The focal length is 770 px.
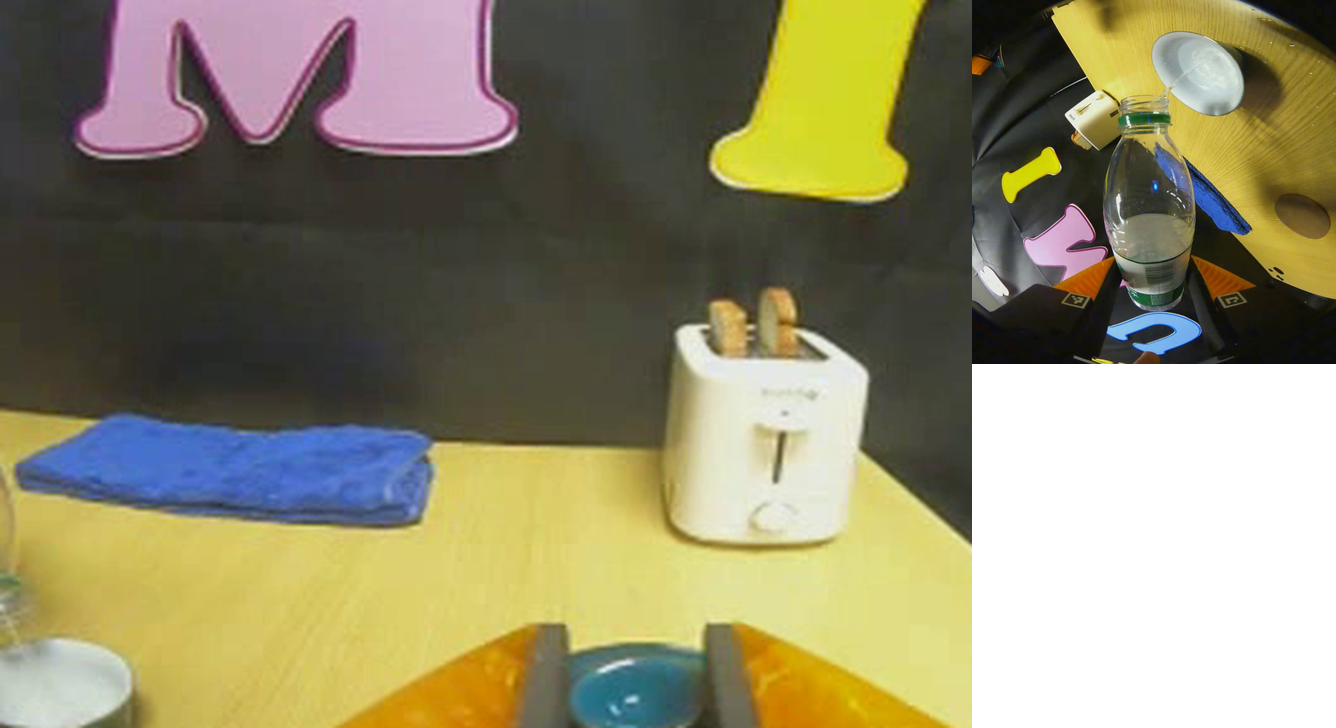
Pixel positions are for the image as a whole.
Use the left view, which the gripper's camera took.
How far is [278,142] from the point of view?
1.854 ft

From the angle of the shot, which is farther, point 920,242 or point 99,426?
point 99,426

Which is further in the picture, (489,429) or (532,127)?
(489,429)

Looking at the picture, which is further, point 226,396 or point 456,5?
point 226,396

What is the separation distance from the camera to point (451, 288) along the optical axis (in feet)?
2.000

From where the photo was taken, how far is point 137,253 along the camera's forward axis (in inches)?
24.37

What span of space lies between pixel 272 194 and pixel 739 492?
1.428ft

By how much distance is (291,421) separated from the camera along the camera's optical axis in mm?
677

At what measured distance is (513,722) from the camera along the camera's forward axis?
10.3 cm

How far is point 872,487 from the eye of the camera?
0.558 m

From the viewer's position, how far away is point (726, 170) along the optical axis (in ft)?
1.770

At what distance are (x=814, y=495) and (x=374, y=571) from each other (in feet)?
0.938

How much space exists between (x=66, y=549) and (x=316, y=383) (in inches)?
11.13

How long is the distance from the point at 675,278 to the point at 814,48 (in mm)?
236

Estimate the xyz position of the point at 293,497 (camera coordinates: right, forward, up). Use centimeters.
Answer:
(-14.2, 53.4, -10.7)

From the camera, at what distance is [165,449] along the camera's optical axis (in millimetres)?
611

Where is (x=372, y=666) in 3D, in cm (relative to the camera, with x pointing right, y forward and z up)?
(-6.4, 36.0, -17.3)

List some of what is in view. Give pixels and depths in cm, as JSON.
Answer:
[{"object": "lid", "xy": [632, 723], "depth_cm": 11.3}, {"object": "cup", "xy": [51, 694], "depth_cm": 27.2}]
